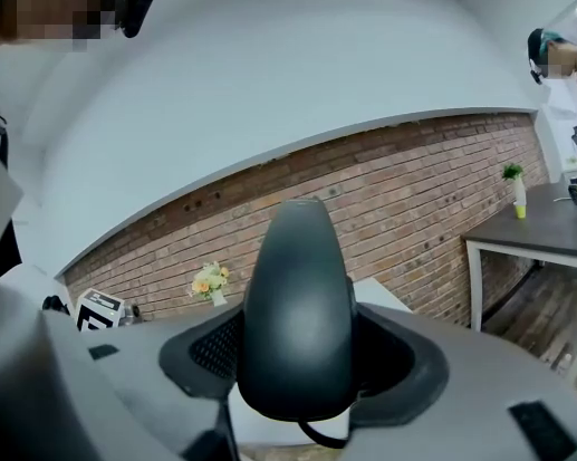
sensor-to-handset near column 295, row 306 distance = 9 cm
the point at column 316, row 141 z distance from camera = 65 cm
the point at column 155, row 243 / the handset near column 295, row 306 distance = 109 cm
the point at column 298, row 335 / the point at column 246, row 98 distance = 83 cm
